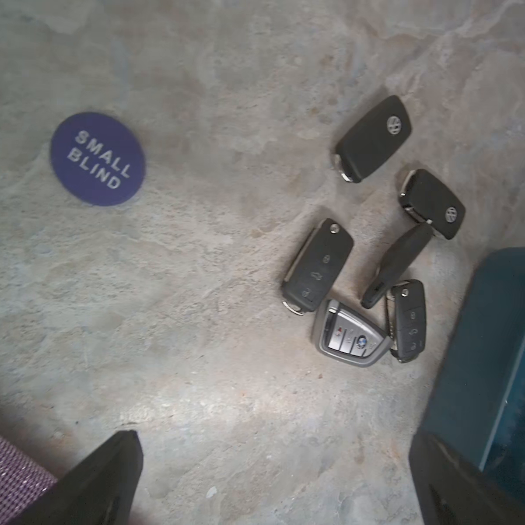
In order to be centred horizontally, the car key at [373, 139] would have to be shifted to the left.
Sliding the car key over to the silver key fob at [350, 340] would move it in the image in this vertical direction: down.
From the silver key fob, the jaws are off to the left as seen in the photo.
